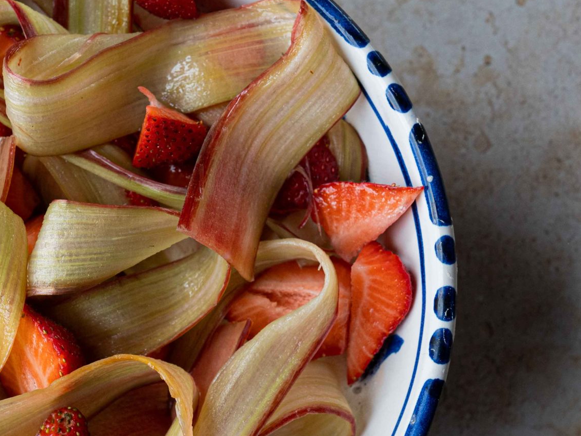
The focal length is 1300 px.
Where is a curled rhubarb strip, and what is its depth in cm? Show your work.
Pixel: (132, 66)
Edge pixels: (6, 110), (289, 34)
Span in pixels = sqrt((289 - 6)**2 + (110 - 34)**2) = 293 px
Real span ~ 8.0 cm
Distance from the camera = focal length * real span / span in pixels = 1300 * 8.0 / 293 = 35.5 cm
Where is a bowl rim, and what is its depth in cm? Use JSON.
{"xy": [418, 384], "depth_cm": 34.6}
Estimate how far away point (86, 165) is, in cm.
35.5
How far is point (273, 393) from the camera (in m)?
0.344
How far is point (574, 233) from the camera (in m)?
0.435
